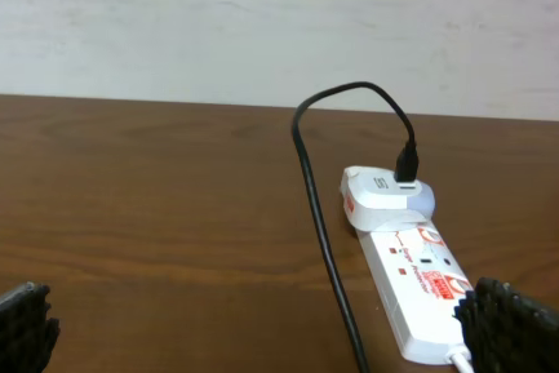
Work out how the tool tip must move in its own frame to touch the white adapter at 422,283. Right by 0.123 m, then down by 0.125 m, then forward by 0.164 m.
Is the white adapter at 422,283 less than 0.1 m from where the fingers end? No.
